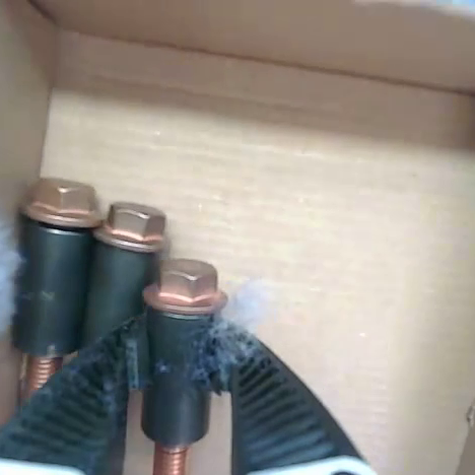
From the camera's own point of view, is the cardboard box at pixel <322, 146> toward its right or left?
Right
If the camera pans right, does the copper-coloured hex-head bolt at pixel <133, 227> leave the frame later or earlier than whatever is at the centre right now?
Earlier
